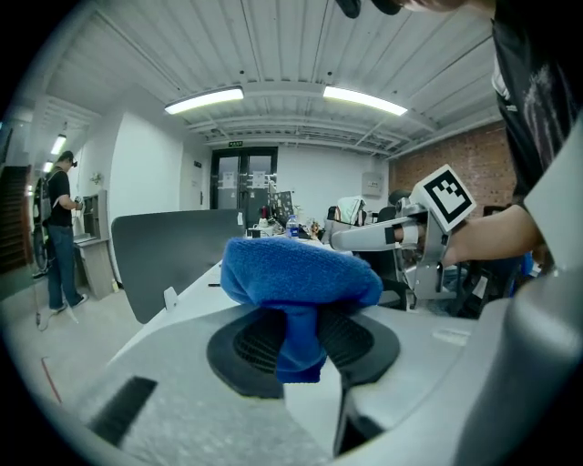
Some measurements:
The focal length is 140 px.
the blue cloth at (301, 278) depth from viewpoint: 7.1 centimeters
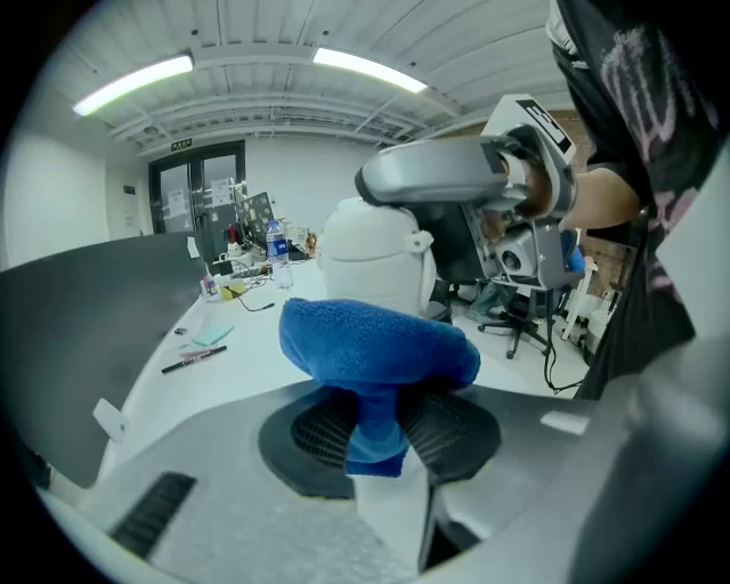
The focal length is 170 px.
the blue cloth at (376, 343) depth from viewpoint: 6.8 centimeters
